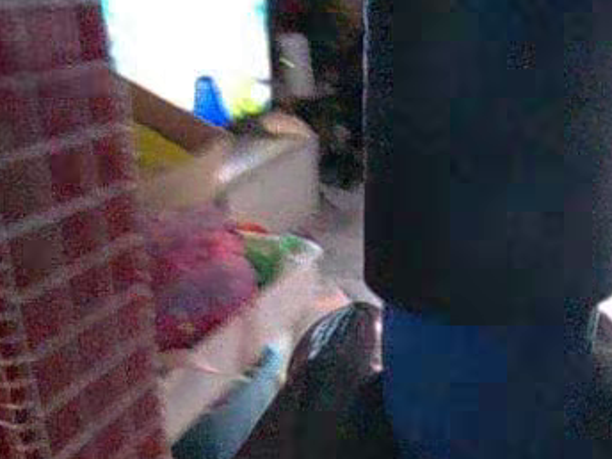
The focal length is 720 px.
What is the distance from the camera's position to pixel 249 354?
0.979 metres

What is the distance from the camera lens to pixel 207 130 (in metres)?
1.164

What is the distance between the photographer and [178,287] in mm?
907

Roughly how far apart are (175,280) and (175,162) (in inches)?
11.58

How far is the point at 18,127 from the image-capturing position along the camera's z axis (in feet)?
1.723

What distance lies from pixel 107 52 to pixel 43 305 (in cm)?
20.4

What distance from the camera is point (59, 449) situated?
1.969ft

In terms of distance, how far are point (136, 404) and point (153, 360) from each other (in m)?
0.047

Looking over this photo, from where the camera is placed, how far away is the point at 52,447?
59.0 centimetres

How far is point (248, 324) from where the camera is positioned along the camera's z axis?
38.31 inches

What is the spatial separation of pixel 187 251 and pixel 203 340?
11.2 centimetres

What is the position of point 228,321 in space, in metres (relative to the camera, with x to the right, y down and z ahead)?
(-0.098, 0.119, 0.947)

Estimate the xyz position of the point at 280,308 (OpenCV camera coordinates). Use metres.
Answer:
(-0.036, 0.115, 1.056)

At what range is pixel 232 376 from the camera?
950mm

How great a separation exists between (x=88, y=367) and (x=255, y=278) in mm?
398

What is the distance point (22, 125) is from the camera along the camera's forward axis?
1.735ft

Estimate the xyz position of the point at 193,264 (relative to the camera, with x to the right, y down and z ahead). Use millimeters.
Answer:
(-138, 45, 922)
